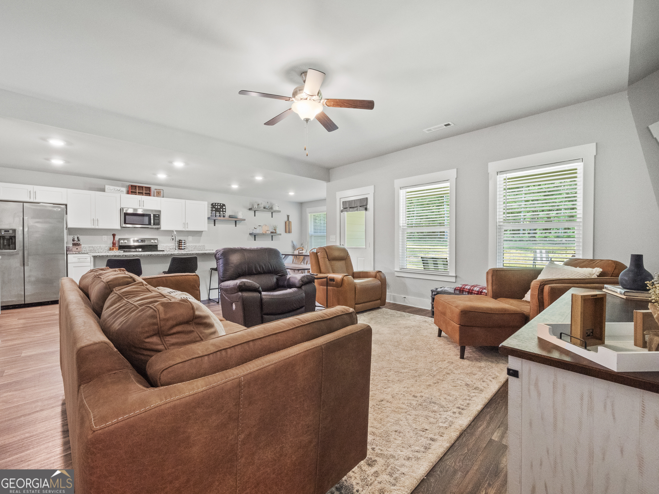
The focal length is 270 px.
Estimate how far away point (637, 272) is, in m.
1.49
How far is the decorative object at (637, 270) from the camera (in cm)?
156.0
